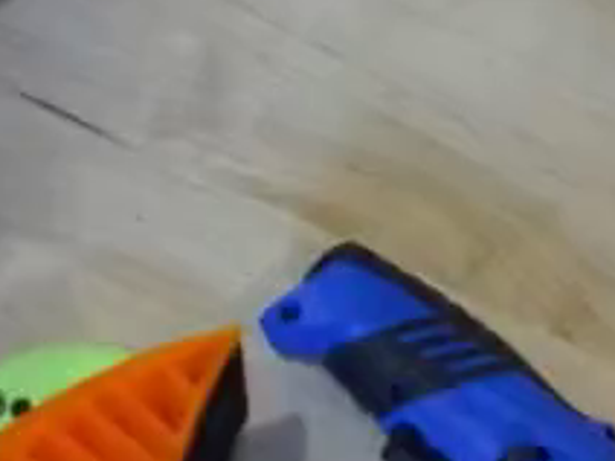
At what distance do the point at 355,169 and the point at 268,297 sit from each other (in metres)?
0.056

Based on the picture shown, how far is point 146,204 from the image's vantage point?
1.208 feet

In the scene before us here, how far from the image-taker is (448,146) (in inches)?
15.12

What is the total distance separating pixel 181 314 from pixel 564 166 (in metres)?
0.148

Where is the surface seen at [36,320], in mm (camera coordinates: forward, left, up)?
(354, 86, -29)

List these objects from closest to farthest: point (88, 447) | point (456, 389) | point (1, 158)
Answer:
1. point (88, 447)
2. point (456, 389)
3. point (1, 158)

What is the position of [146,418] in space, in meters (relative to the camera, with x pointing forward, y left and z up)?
(0.156, 0.023, -0.027)

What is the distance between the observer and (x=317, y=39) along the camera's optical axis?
1.284 ft

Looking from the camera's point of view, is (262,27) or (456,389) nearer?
(456,389)

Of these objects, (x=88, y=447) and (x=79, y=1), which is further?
(x=79, y=1)

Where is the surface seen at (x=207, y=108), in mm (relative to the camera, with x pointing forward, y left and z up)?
(380, 34, 42)

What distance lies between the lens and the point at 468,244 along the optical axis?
0.374m

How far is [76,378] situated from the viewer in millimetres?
329

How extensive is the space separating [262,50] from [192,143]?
0.043 meters

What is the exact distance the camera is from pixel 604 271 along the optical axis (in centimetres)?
37.6

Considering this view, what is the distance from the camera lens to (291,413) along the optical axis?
1.155ft

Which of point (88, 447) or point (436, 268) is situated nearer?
point (88, 447)

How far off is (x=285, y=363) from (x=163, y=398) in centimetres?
19.6

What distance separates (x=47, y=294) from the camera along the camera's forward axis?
35.7cm

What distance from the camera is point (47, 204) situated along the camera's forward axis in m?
0.365

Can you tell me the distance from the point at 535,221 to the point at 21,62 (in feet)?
0.607

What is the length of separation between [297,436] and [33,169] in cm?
12.4

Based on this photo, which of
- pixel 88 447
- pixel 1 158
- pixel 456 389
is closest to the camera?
pixel 88 447
